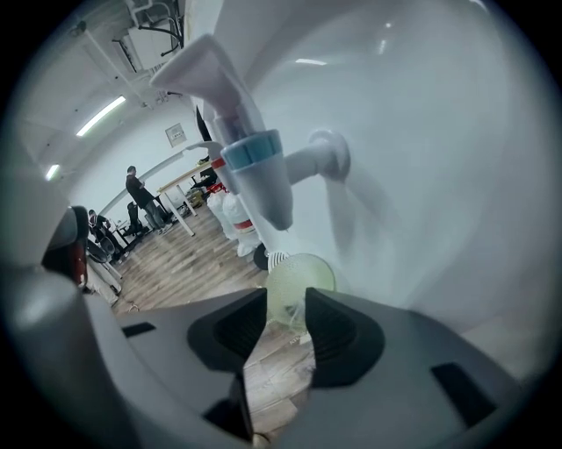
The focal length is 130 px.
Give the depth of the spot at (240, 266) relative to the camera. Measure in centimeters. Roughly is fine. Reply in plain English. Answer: Along the camera's viewing axis, the spot at (240, 266) is 97 centimeters out.
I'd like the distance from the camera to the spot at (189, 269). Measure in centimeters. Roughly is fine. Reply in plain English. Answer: Seen from the camera, the spot at (189, 269) lies at a depth of 108 centimeters.
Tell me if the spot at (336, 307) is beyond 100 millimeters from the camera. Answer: No
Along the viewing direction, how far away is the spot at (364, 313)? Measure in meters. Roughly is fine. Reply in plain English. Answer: In this image, the depth of the spot at (364, 313) is roughly 0.06 meters.
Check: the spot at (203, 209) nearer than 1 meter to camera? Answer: No
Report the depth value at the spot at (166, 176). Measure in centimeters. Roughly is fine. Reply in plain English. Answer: Seen from the camera, the spot at (166, 176) lies at a depth of 294 centimeters.
